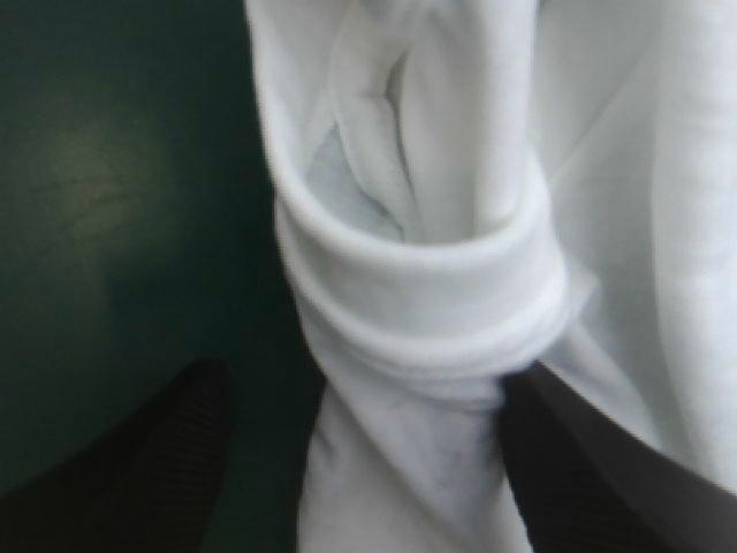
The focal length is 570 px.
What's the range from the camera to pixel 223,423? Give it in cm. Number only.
11.3
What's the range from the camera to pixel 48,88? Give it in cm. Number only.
9.4
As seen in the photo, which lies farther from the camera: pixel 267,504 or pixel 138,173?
pixel 267,504
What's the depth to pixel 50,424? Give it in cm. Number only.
11.3
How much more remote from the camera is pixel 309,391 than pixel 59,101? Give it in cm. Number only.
2.1
